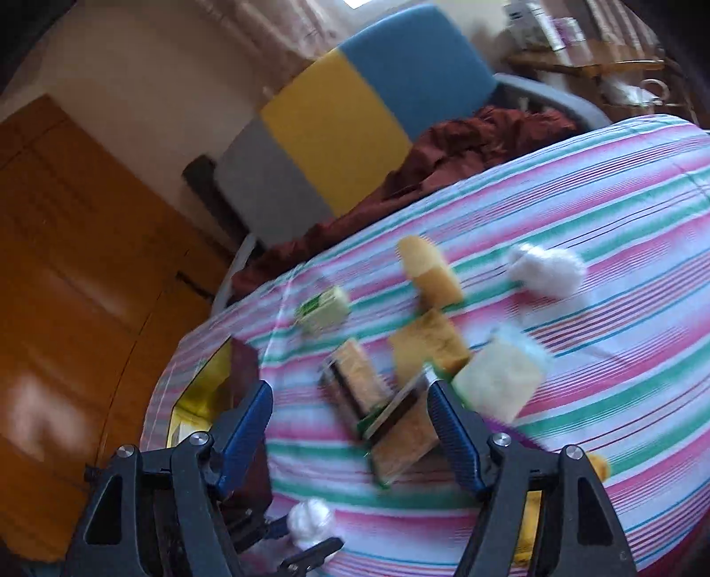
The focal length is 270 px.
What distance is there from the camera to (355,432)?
0.25 metres

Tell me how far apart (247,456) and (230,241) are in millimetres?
1671

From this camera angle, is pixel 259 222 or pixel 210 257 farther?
pixel 210 257

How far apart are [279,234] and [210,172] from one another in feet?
1.64

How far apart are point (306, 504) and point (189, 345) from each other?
0.82 m

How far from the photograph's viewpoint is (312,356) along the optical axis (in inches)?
13.84

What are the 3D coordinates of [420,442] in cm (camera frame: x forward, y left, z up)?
(16.7, -4.9, -9.1)

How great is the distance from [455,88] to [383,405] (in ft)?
2.92

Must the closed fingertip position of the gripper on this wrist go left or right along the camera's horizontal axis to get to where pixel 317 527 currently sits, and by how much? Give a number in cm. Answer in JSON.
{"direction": "left", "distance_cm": 2.7}

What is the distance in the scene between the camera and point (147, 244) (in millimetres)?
1137

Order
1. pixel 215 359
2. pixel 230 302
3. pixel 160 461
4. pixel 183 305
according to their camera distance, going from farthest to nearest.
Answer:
pixel 183 305 → pixel 230 302 → pixel 215 359 → pixel 160 461

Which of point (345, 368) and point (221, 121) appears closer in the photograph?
point (345, 368)

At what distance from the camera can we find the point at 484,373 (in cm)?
16.4

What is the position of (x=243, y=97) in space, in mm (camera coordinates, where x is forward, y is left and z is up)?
(878, 470, 949)

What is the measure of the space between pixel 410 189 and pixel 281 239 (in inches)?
30.13

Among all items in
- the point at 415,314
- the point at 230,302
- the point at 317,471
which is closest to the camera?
the point at 317,471

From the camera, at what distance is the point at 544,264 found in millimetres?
179

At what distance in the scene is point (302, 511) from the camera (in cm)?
18.1

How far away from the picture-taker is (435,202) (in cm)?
37.1

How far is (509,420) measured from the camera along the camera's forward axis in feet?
0.48

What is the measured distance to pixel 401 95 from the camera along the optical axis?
63.9 centimetres

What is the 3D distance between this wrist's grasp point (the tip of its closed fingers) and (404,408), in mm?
78

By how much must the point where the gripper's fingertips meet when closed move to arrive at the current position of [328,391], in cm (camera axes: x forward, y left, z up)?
(17.0, 2.5, -5.6)

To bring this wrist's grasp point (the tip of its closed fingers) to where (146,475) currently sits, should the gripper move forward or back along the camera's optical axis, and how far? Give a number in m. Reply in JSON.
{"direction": "back", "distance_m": 0.074}

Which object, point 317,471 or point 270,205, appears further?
point 270,205

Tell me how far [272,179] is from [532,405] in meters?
1.06

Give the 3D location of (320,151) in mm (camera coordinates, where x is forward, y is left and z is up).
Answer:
(825, 98, 547)
